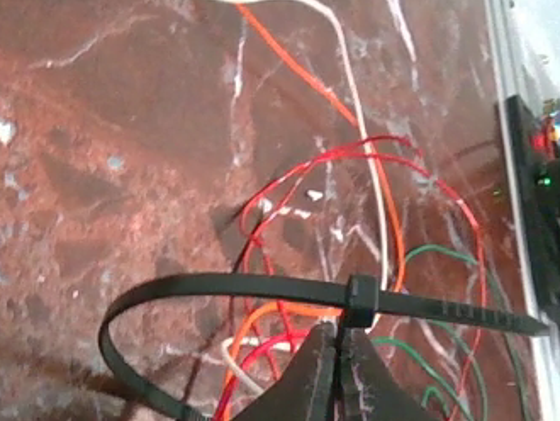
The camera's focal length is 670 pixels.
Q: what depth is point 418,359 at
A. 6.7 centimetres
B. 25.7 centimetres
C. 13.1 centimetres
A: B. 25.7 centimetres
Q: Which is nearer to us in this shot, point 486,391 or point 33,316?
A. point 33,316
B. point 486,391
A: A. point 33,316
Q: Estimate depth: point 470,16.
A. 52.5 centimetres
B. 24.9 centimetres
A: A. 52.5 centimetres
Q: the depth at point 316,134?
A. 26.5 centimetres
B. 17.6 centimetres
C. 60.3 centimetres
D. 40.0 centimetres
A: A. 26.5 centimetres
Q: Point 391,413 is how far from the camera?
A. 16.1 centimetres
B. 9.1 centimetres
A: B. 9.1 centimetres
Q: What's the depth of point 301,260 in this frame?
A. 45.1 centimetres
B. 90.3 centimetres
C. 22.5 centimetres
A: C. 22.5 centimetres
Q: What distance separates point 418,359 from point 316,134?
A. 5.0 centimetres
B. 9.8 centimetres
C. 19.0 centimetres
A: B. 9.8 centimetres
